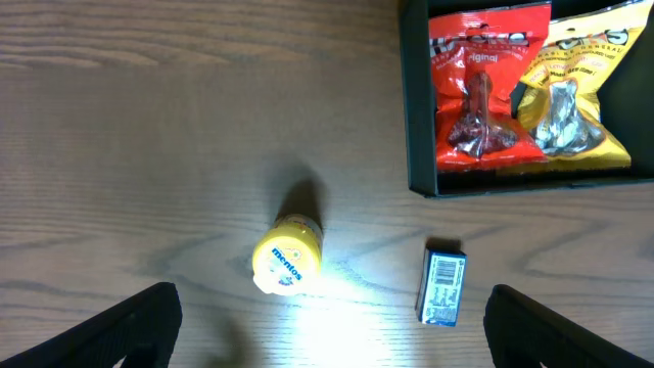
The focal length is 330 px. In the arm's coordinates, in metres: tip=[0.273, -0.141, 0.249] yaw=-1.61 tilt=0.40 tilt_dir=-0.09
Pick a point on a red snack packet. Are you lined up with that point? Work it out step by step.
Red snack packet: at (486, 41)
Spot straight below the gripper: (323, 201)
Gap right in the image: about 0.142 m
Gap up in the image: about 0.151 m
Image right, in the arm's axes = (cos(yaw), sin(yaw)) = (cos(-1.61), sin(-1.61)) = (-0.039, -0.999)
Image up, in the arm's axes = (-sin(yaw), cos(yaw)) = (0.999, -0.039)
Move = gap right * image right + gap up * image up = 0.142 * (-0.039, -0.999) + 0.151 * (0.999, -0.039) = (0.145, -0.148) m
New position = tip + move = (0.273, -0.141) + (0.145, -0.148) = (0.418, -0.289) m
Distance to move = sqrt(0.145^2 + (-0.148)^2) = 0.207 m
Lined up (within 0.02 m)? 0.207 >= 0.02, so no
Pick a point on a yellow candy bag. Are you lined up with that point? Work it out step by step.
Yellow candy bag: at (591, 39)
Spot straight below the gripper: (323, 201)
Gap right in the image: about 0.233 m
Gap up in the image: about 0.152 m
Image right, in the arm's axes = (cos(yaw), sin(yaw)) = (cos(-1.61), sin(-1.61)) = (-0.039, -0.999)
Image up, in the arm's axes = (-sin(yaw), cos(yaw)) = (0.999, -0.039)
Move = gap right * image right + gap up * image up = 0.233 * (-0.039, -0.999) + 0.152 * (0.999, -0.039) = (0.143, -0.239) m
New position = tip + move = (0.273, -0.141) + (0.143, -0.239) = (0.416, -0.380) m
Distance to move = sqrt(0.143^2 + (-0.239)^2) = 0.279 m
Lined up (within 0.02 m)? 0.279 >= 0.02, so no
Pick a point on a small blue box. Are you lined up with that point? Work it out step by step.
Small blue box: at (444, 271)
Spot straight below the gripper: (323, 201)
Gap right in the image: about 0.123 m
Gap up in the image: about -0.067 m
Image right, in the arm's axes = (cos(yaw), sin(yaw)) = (cos(-1.61), sin(-1.61)) = (-0.039, -0.999)
Image up, in the arm's axes = (-sin(yaw), cos(yaw)) = (0.999, -0.039)
Move = gap right * image right + gap up * image up = 0.123 * (-0.039, -0.999) + (-0.067) * (0.999, -0.039) = (-0.072, -0.120) m
New position = tip + move = (0.273, -0.141) + (-0.072, -0.120) = (0.201, -0.261) m
Distance to move = sqrt((-0.072)^2 + (-0.120)^2) = 0.140 m
Lined up (within 0.02 m)? 0.140 >= 0.02, so no
